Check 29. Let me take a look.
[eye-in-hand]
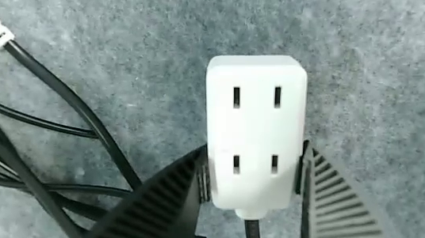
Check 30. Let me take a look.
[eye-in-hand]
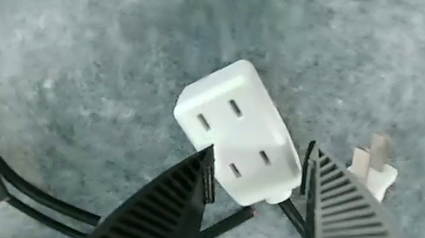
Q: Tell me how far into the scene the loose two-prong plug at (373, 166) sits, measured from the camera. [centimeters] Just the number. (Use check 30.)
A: 14.2
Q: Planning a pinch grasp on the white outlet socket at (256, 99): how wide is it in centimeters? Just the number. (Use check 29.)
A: 3.2
